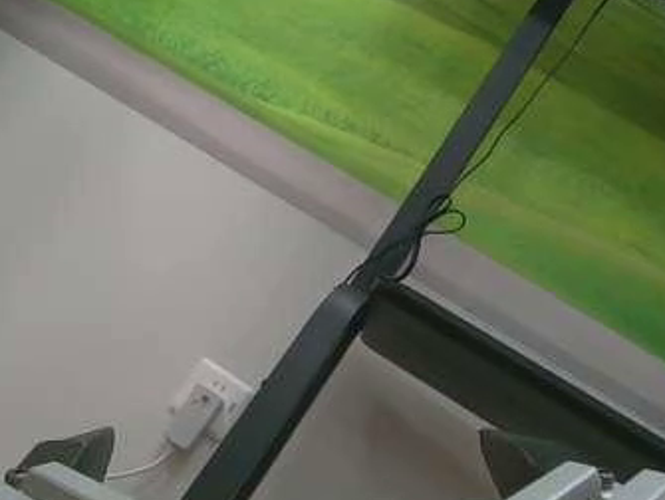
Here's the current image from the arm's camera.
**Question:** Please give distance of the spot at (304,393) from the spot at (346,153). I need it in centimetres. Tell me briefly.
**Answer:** The distance from the spot at (304,393) to the spot at (346,153) is 46.6 cm.

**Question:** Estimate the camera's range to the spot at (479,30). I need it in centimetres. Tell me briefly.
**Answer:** The distance between the lens and the spot at (479,30) is 124.1 cm.

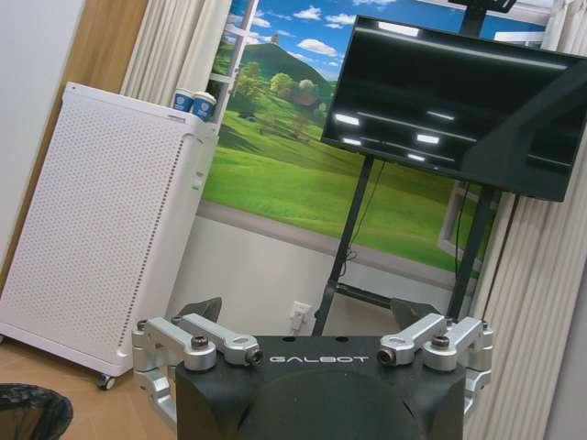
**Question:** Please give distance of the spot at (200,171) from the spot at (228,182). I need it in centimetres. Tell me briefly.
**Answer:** The distance from the spot at (200,171) to the spot at (228,182) is 30.3 cm.

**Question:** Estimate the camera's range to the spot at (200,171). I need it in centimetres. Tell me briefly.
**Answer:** The distance between the lens and the spot at (200,171) is 148.8 cm.

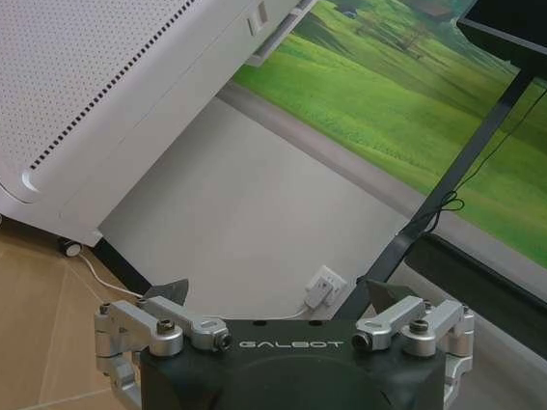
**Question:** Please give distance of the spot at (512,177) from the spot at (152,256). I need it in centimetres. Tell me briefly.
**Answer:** The distance from the spot at (512,177) to the spot at (152,256) is 110.0 cm.

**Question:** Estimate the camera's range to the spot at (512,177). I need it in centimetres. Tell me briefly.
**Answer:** The distance between the lens and the spot at (512,177) is 109.3 cm.

